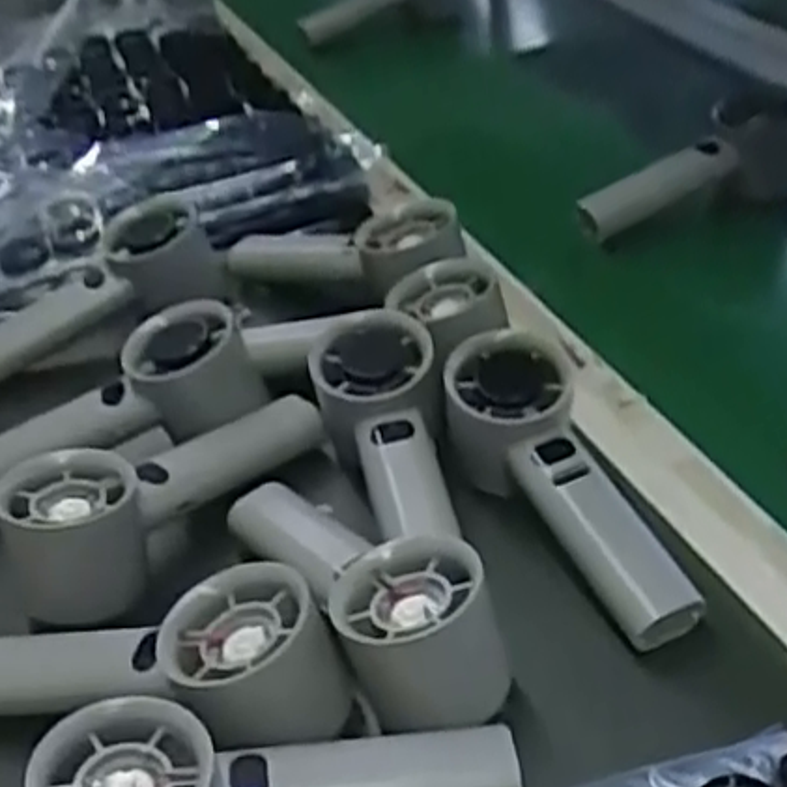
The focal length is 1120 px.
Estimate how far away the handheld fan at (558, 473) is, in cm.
48.1
